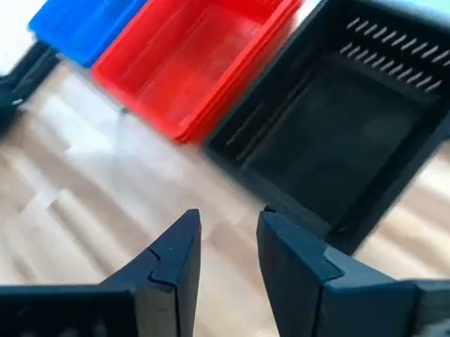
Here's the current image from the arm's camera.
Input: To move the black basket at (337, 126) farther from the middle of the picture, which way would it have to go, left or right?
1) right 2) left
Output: 1) right
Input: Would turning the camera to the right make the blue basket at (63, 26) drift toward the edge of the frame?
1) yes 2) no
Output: 1) yes
